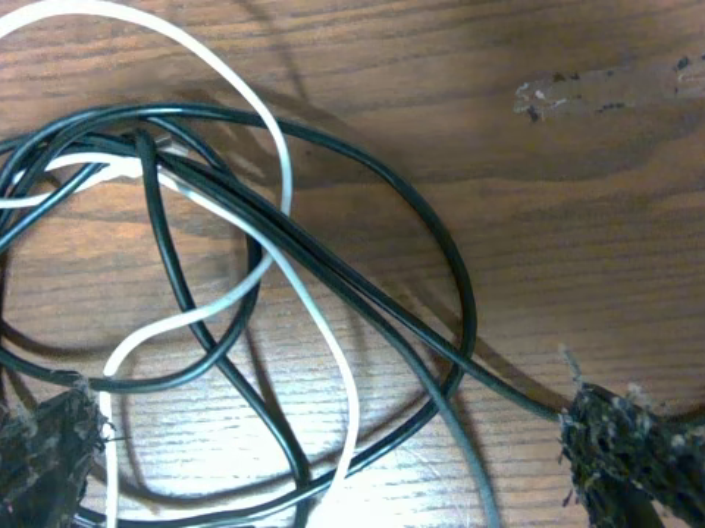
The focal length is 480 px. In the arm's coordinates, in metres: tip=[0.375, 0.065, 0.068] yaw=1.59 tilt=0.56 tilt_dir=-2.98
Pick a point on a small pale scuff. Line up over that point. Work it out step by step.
Small pale scuff: at (598, 90)
Going straight down, the gripper lands at: (339, 384)
Gap right in the image: about 0.094 m
Gap up in the image: about 0.106 m
Image right, in the arm's axes = (cos(yaw), sin(yaw)) = (cos(1.59), sin(1.59)) = (-0.019, 1.000)
Image up, in the arm's axes = (-sin(yaw), cos(yaw)) = (-1.000, -0.019)
Move = gap right * image right + gap up * image up = 0.094 * (-0.019, 1.000) + 0.106 * (-1.000, -0.019) = (-0.108, 0.092) m
Target = tip + move = (0.375, 0.065) + (-0.108, 0.092) = (0.267, 0.157) m
Length of the move = sqrt((-0.108)^2 + 0.092^2) = 0.142 m
Lined up before the move (within 0.02 m)? 0.142 >= 0.02, so no
